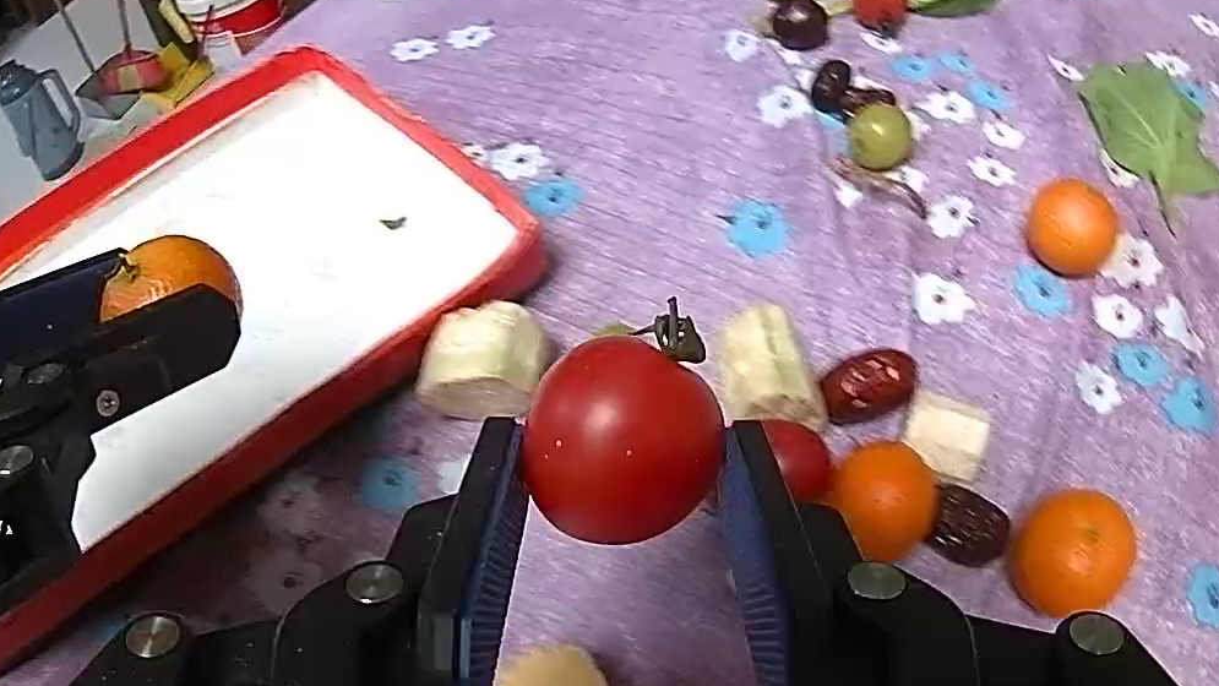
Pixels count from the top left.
Prompt: Pick the nearer of the tray located at (403, 128) and the red tomato located at (620, 440).
Response: The red tomato

Prompt: How wide do my fingers need to spread to hold the red tomato located at (620, 440)? Give it in millimetres.
Response: 30 millimetres

Prompt: In the actual world, the tray located at (403, 128) is how far from the red tomato located at (620, 440)? Give it in millimetres.
Response: 241 millimetres

